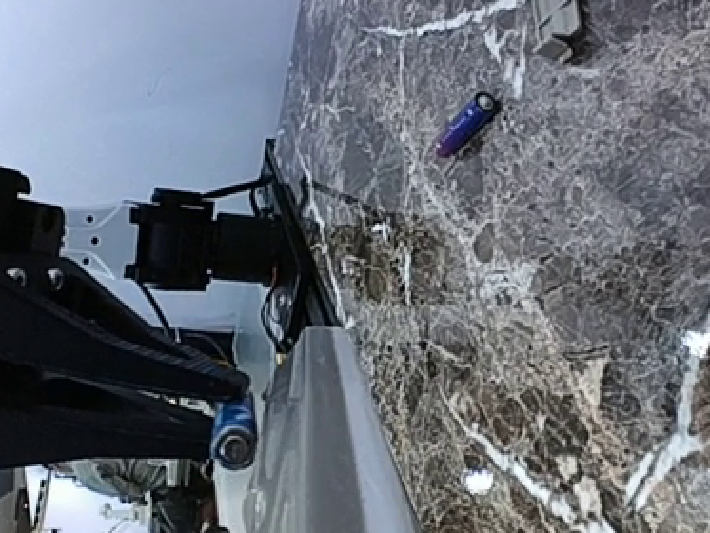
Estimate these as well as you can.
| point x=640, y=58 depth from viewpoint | 16.9 cm |
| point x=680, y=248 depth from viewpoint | 15.4 cm |
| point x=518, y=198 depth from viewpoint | 23.2 cm |
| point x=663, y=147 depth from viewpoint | 16.0 cm |
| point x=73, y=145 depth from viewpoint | 71.3 cm |
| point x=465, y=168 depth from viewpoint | 27.6 cm |
